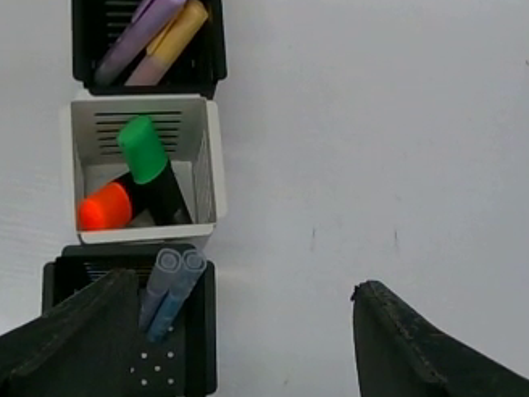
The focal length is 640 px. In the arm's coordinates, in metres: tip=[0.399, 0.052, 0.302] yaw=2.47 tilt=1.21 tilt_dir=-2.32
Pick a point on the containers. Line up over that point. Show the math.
Containers: at (99, 126)
Where the gripper would land: (169, 375)
Offset right in the image ≈ -0.053 m
Offset up in the image ≈ 0.139 m
Image right, in the arm's axes = (cos(yaw), sin(yaw)) = (cos(2.47), sin(2.47)) = (-0.783, 0.622)
Image up, in the arm's axes = (-sin(yaw), cos(yaw)) = (-0.622, -0.783)
Move = offset right · image right + offset up · image up = -0.053 · (-0.783, 0.622) + 0.139 · (-0.622, -0.783) = (-0.045, -0.142) m
Target = tip + move = (0.399, 0.052) + (-0.045, -0.142) = (0.354, -0.090) m
Distance to move = √((-0.045)² + (-0.142)²) = 0.149 m
Lined up before moving (within 0.02 m)? 0.149 ≥ 0.02, so no
